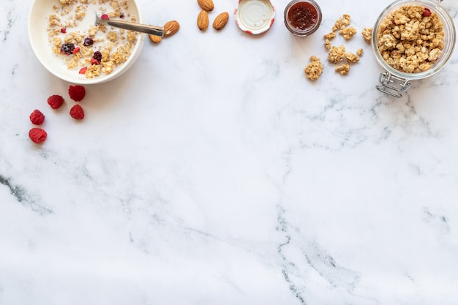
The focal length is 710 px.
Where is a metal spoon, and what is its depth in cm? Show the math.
Location: (132, 26)
Edge pixels: (95, 20), (163, 32)
Size in pixels = √((163 - 95)² + (32 - 20)²) = 69 px
Actual size ≈ 8.7 cm
Depth = focal length · actual size / size in pixels = 710 · 8.7 / 69 = 89.5 cm
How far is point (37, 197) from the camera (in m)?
0.972
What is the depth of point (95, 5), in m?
0.946
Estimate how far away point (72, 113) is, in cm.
95.0
